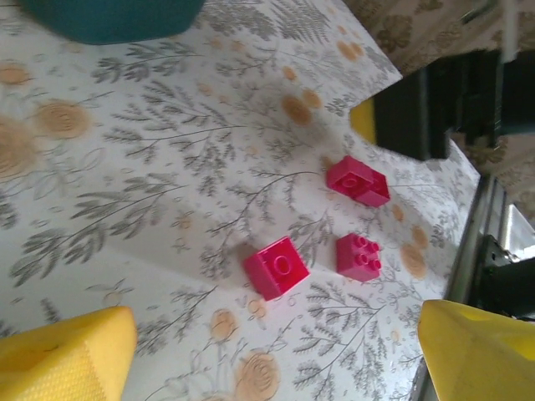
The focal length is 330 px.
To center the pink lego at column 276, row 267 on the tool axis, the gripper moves 0.2 centimetres to the right and 6.1 centimetres down.
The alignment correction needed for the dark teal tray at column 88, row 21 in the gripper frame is 12.3 centimetres to the left and 8.6 centimetres up.
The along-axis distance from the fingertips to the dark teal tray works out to 17.3 centimetres.
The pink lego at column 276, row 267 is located 12.0 centimetres from the end effector's fingertips.
